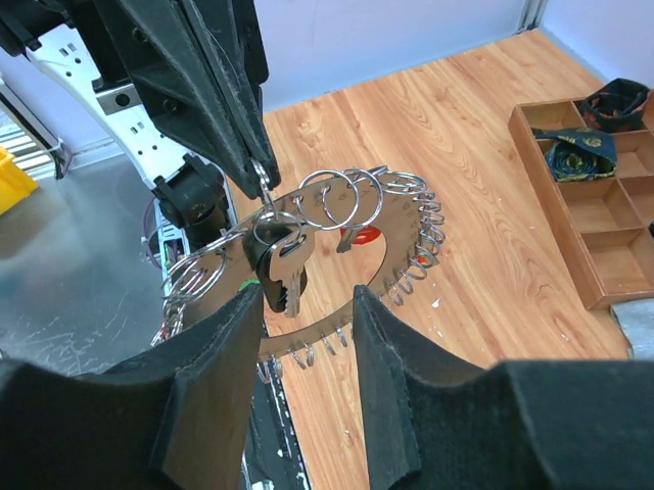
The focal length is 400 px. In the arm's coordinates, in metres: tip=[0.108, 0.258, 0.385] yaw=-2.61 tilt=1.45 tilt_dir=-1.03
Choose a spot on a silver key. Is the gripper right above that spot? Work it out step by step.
Silver key: pixel (289, 255)
Going straight down, the gripper lands at: (347, 437)
Offset right in the image ~ -0.006 m
Offset up in the image ~ 0.014 m
Image right, in the arm's axes = (cos(yaw), sin(yaw)) = (cos(-2.61), sin(-2.61)) = (-0.862, -0.507)
Image up, in the arm's axes = (-sin(yaw), cos(yaw)) = (0.507, -0.862)
Move = offset right * image right + offset up * image up = -0.006 * (-0.862, -0.507) + 0.014 * (0.507, -0.862) = (0.012, -0.009) m
Goal = tip + move = (0.108, 0.258) + (0.012, -0.009) = (0.120, 0.249) m
Length of the move = sqrt(0.012**2 + (-0.009)**2) = 0.015 m
Lined up (within 0.02 m)? 0.015 < 0.02, so yes
